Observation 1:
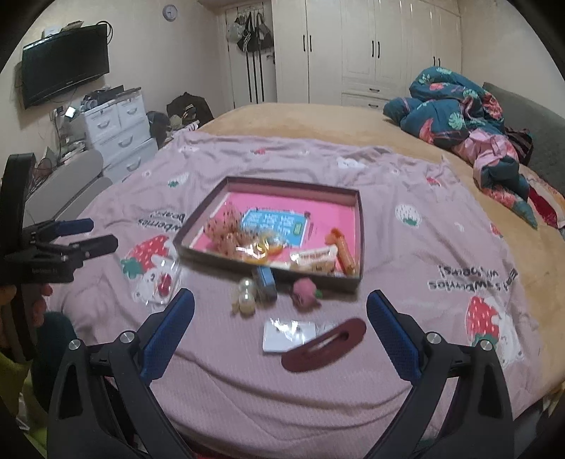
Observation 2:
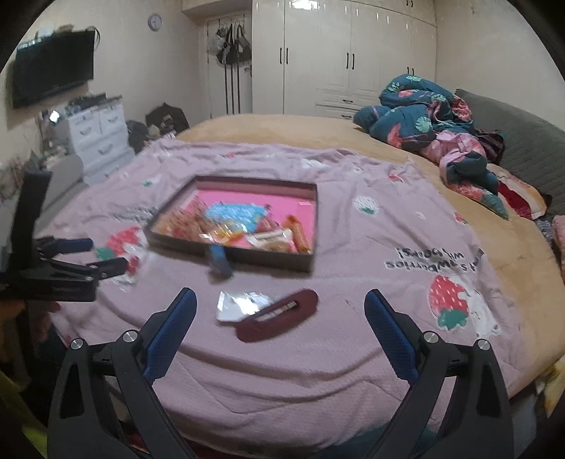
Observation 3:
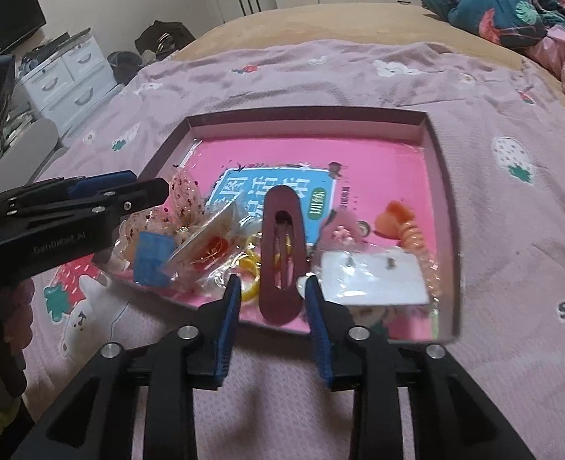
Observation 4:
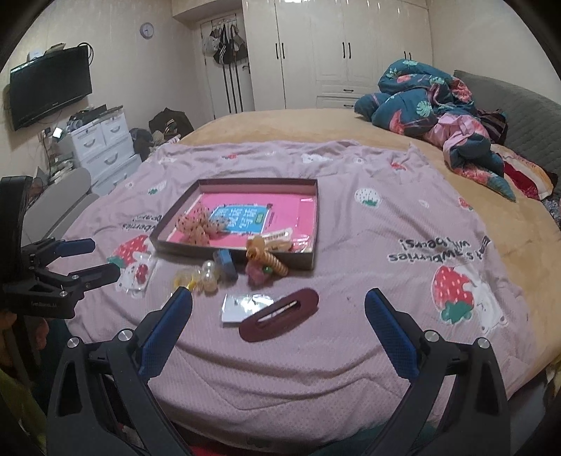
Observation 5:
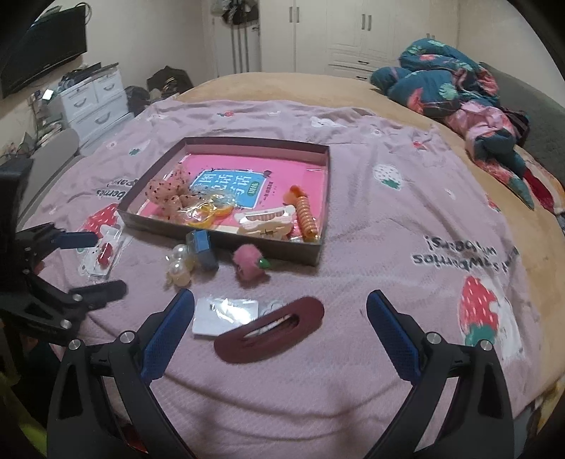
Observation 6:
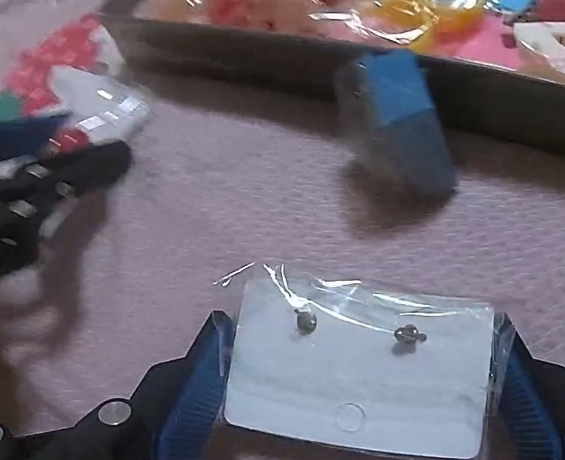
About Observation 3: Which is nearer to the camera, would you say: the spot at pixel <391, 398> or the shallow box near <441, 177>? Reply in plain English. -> That would be the spot at pixel <391, 398>.
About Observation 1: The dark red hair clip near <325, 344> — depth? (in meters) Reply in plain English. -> About 0.225 m.
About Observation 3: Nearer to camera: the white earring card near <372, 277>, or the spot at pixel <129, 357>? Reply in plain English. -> The spot at pixel <129, 357>, I think.
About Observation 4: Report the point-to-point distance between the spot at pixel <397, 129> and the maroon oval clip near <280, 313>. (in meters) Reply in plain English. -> About 1.151 m, straight-line.
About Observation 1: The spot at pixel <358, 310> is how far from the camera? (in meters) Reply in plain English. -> 0.271 m.
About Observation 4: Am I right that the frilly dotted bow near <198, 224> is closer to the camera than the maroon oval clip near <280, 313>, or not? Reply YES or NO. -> NO
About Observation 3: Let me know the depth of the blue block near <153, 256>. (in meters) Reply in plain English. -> About 0.192 m.
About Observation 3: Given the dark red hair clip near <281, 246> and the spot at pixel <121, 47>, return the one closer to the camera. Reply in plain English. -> The nearer one is the dark red hair clip near <281, 246>.
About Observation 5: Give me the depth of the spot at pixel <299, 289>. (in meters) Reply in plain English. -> The spot at pixel <299, 289> sits about 0.225 m away.
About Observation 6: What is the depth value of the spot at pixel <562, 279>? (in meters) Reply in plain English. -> Close to 0.121 m.
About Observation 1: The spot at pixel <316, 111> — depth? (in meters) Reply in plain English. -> 1.261 m.
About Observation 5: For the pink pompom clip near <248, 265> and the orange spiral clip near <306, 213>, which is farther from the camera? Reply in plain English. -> Looks like the orange spiral clip.
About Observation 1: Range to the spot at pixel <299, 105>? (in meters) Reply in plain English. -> 1.441 m, roughly.
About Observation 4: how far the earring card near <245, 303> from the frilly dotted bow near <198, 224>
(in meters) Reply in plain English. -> I'd say 0.202 m.
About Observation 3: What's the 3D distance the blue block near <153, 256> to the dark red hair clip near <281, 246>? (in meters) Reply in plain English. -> ~0.104 m
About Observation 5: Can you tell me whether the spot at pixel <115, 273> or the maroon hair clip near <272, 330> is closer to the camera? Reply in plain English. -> Looks like the maroon hair clip near <272, 330>.
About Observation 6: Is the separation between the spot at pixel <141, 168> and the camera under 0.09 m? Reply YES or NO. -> NO
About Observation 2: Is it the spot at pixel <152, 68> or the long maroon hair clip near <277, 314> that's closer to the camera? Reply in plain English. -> I'd say the long maroon hair clip near <277, 314>.
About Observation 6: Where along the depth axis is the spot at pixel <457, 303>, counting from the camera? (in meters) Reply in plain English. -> The depth is 0.111 m.
